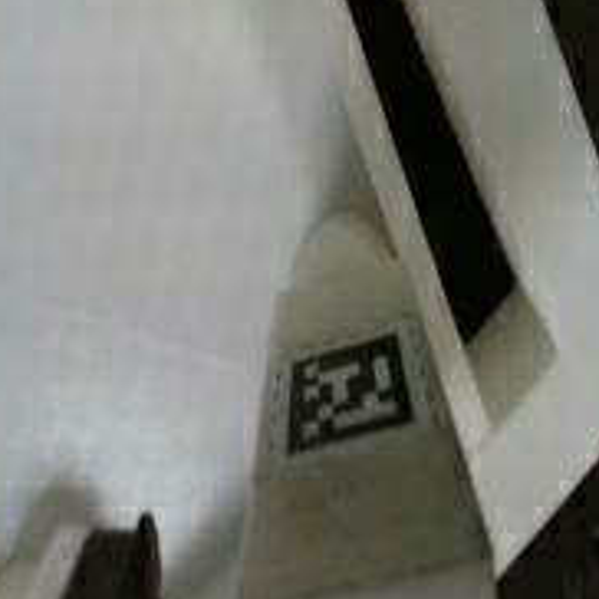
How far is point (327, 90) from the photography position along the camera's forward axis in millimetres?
136

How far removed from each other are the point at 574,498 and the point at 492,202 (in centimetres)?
7.4

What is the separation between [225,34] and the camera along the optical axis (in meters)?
0.134

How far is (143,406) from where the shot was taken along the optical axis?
0.155m

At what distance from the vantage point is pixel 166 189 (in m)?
0.143

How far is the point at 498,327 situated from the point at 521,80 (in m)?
0.038

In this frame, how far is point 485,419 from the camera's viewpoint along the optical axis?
12.6 cm

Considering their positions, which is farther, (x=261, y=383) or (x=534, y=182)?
(x=261, y=383)

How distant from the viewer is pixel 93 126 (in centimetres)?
14.0

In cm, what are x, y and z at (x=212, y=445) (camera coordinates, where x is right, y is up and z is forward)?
(-2.6, -2.4, 15.6)

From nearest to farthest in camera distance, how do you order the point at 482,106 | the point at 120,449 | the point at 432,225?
1. the point at 482,106
2. the point at 432,225
3. the point at 120,449

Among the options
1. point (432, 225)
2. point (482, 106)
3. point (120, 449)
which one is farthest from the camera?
point (120, 449)

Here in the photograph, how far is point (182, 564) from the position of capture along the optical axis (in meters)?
0.164

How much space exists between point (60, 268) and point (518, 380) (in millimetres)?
122

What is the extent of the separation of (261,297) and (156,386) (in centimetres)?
3.5

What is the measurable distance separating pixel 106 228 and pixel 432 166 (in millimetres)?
88

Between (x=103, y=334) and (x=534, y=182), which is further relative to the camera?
(x=103, y=334)

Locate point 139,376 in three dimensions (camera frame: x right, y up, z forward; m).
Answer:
(-0.046, -0.013, 0.153)

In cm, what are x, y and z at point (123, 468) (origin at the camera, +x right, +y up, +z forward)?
(-5.2, -2.8, 15.9)

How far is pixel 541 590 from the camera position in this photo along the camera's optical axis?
0.526ft

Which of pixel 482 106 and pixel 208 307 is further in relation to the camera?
pixel 208 307

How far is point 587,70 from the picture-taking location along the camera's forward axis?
13.4 centimetres
